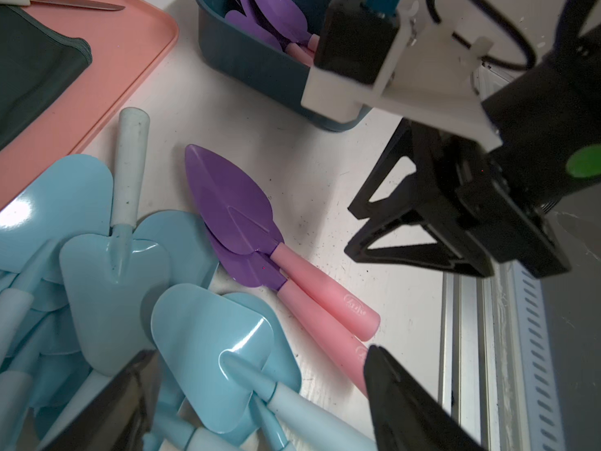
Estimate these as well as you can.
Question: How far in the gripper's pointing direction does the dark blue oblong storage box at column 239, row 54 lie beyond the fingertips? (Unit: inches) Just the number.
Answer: 10.7

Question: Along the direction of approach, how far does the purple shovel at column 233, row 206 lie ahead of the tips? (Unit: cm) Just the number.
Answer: 15.0

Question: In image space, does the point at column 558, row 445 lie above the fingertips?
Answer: no

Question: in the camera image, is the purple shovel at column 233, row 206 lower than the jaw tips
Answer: no

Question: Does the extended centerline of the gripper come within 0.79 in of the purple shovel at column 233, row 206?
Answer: no

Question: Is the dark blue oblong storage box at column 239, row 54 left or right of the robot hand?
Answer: left

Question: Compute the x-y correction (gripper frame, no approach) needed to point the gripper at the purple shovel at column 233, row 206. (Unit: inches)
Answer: left: 1.0 and down: 0.9

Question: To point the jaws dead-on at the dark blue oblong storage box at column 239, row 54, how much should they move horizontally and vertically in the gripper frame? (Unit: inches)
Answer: left: 1.0 and up: 3.4

